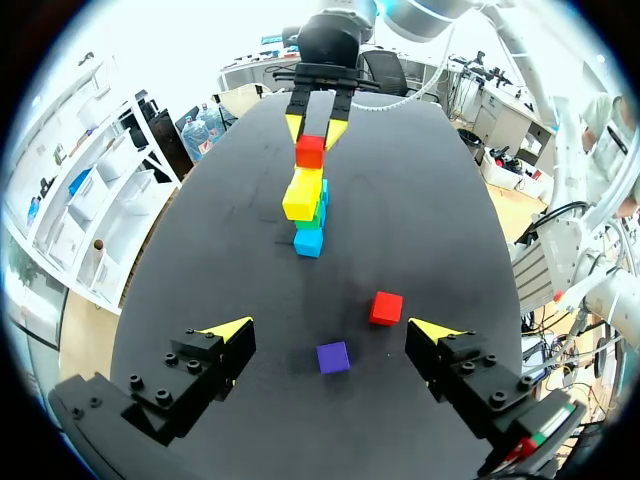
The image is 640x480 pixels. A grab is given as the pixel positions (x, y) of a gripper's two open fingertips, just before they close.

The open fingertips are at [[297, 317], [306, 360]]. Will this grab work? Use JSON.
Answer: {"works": false, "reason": "misses"}

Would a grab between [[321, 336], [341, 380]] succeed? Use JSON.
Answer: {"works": true}

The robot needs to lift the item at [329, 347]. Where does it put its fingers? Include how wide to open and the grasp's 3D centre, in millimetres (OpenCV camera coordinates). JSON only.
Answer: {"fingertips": [[311, 361], [356, 353]], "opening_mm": 51, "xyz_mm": [5, 126, 210]}

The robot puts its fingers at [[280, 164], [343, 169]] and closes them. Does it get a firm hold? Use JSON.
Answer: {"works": true}

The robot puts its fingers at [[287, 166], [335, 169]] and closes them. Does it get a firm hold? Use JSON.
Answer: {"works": true}

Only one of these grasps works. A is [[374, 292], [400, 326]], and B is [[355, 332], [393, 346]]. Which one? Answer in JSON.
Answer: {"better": "A", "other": "misses"}

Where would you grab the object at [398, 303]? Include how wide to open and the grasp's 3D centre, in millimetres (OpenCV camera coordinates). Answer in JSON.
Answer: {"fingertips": [[362, 307], [404, 315]], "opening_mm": 53, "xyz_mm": [64, 80, 235]}

